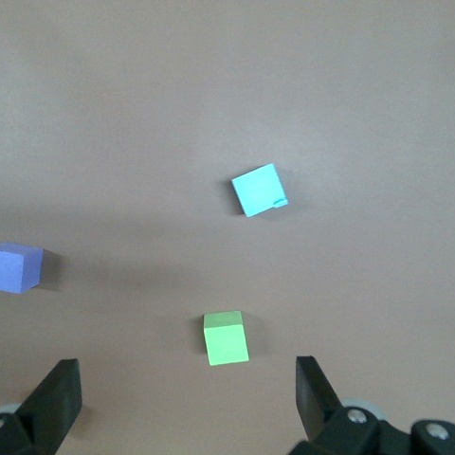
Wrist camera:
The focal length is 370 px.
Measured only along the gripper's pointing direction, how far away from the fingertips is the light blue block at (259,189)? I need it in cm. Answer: 37.3 centimetres
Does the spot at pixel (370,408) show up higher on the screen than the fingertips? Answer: no
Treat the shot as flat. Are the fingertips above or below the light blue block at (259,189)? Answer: below
